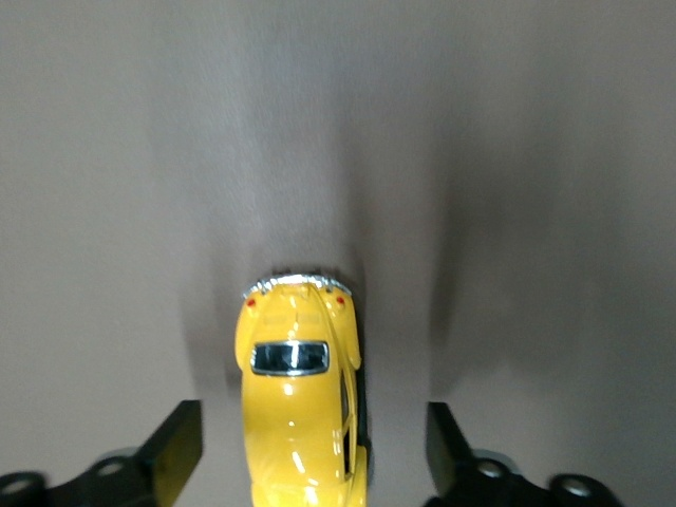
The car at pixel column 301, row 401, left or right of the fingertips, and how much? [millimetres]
3 mm left, approximately.
